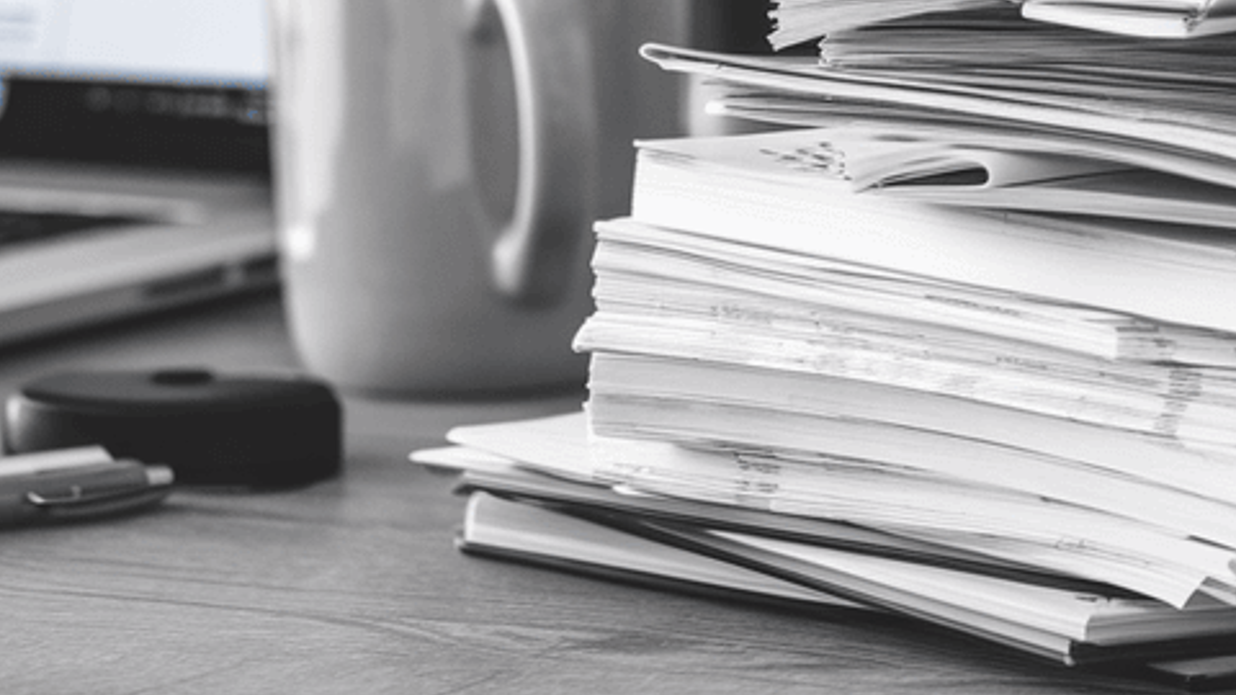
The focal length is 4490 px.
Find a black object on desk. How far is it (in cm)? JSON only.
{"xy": [186, 423], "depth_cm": 93.9}
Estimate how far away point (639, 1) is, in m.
1.031
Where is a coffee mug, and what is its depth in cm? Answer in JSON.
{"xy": [462, 117], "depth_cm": 100.0}
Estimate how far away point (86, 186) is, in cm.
121.1
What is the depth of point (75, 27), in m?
1.174
